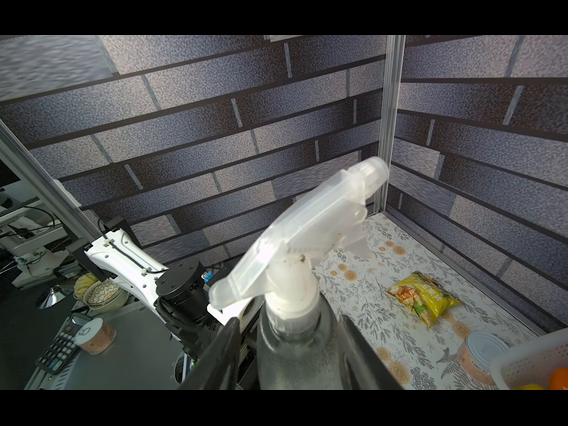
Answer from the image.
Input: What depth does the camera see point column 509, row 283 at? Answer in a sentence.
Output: In this image, the depth of point column 509, row 283 is roughly 52.2 centimeters.
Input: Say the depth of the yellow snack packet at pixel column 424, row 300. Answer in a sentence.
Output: The depth of the yellow snack packet at pixel column 424, row 300 is 52.6 centimeters.
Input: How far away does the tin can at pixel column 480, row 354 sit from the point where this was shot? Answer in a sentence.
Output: The camera depth at the tin can at pixel column 480, row 354 is 40.2 centimeters.
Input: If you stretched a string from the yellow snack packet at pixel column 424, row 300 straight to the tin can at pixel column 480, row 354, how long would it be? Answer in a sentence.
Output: The tin can at pixel column 480, row 354 lies at a distance from the yellow snack packet at pixel column 424, row 300 of about 13.8 centimeters.
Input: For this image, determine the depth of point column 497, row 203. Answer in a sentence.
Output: The distance from the camera to point column 497, row 203 comes out to 49.7 centimeters.
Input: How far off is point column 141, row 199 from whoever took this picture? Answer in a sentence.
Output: From the viewpoint of this photo, point column 141, row 199 is 59.3 centimeters away.
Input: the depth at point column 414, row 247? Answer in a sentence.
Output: In this image, the depth of point column 414, row 247 is roughly 70.2 centimeters.
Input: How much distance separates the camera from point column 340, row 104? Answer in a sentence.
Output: Point column 340, row 104 is at a depth of 64.5 centimeters.
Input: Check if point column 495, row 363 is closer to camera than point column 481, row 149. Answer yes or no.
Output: yes
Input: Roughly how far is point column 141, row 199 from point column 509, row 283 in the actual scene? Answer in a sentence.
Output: Point column 141, row 199 and point column 509, row 283 sit about 104.6 centimeters from each other.
